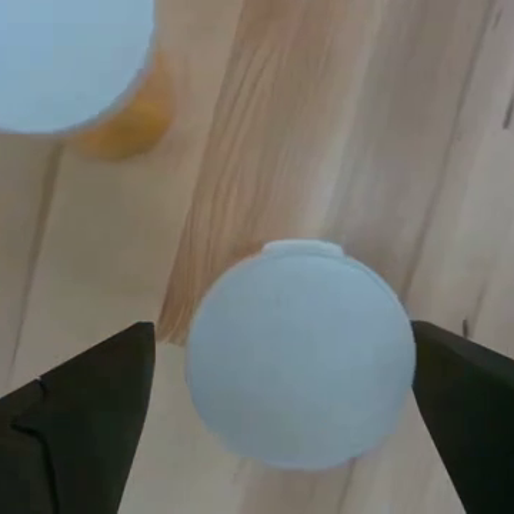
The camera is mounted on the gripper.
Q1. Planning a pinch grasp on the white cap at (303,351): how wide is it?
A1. Approximately 4.4 cm

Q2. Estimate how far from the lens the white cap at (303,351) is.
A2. Approximately 8.8 cm

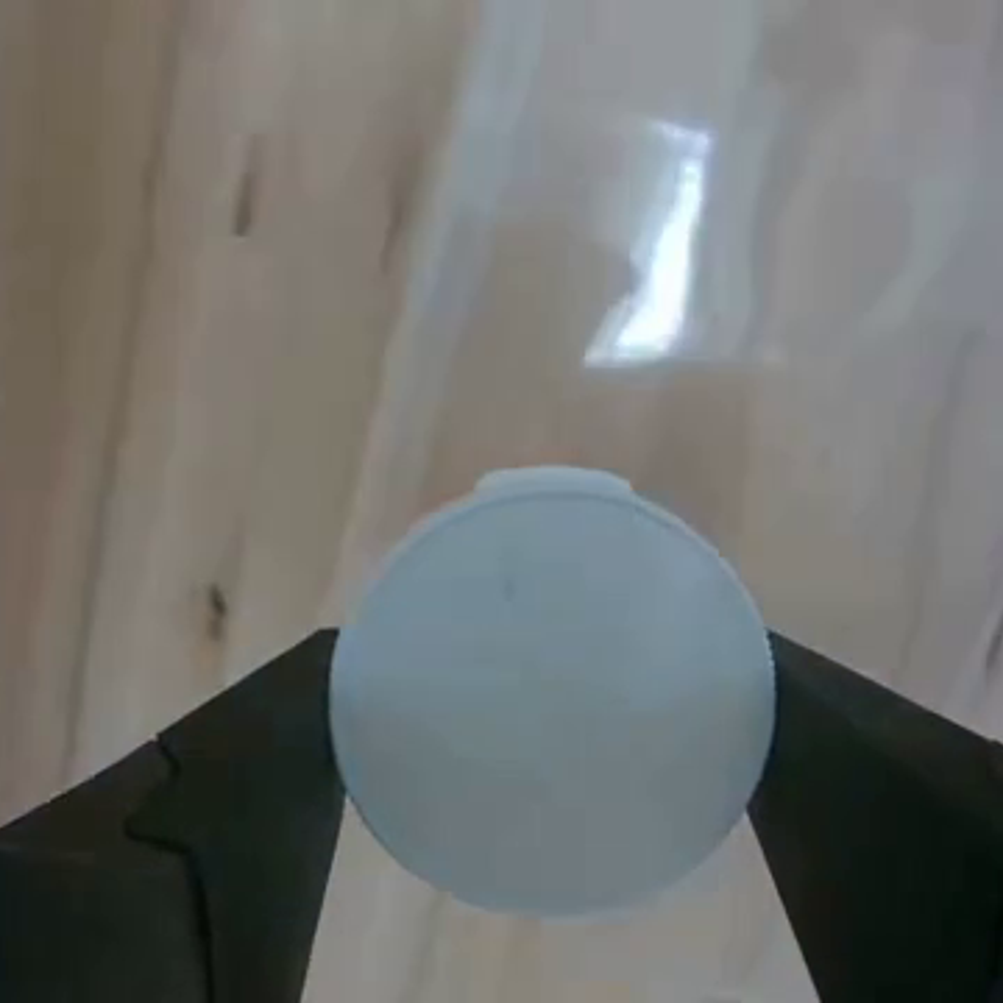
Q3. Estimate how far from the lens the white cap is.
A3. Approximately 8.7 cm

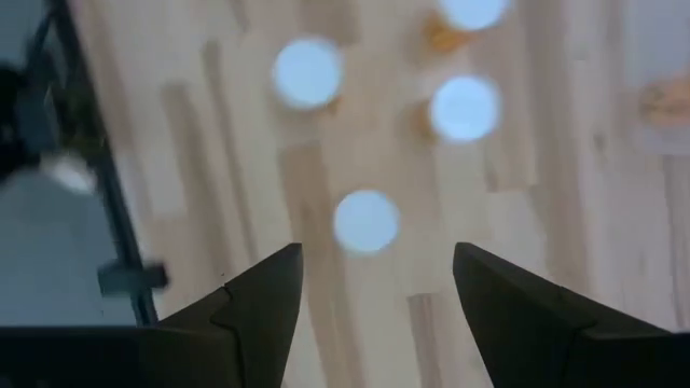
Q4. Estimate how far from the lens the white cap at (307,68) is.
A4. Approximately 23.3 cm

